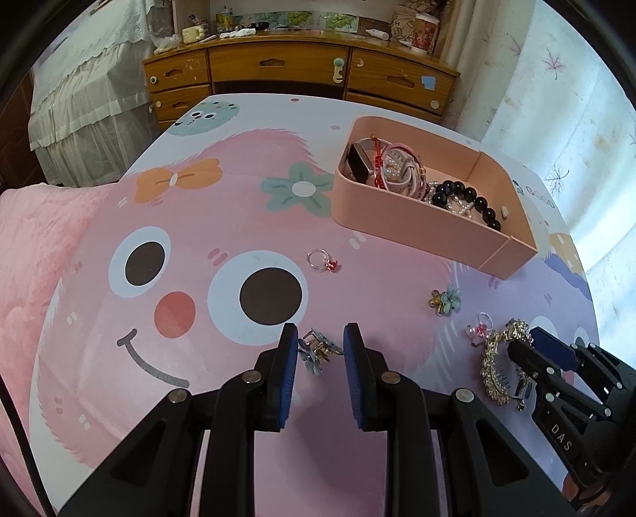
Distance of pixel (441, 347) from the lens (inches)? Answer in JSON.
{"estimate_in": 5.9}
Give the 3D distance separating pixel (238, 177) and the wooden dresser at (279, 64). Use inches. Answer in JSON.
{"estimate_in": 27.1}
Farther one, the wooden dresser at (279, 64) or the comb at (493, 370)? Answer in JSON.
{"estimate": "wooden dresser"}
Does the gap between the lens and the teal flower brooch at (448, 301) exceed 3 inches? Answer in JSON.
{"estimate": true}
Estimate how far from the lens the pink box at (406, 231) is. Use inches. Answer in JSON.
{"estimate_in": 6.9}
For this image, is pixel (238, 177) less than 5 inches away from the camera? Answer in JSON.
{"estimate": false}
which of pixel (335, 292) and pixel (134, 201) does the camera see from farther away
Answer in JSON.
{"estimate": "pixel (134, 201)"}
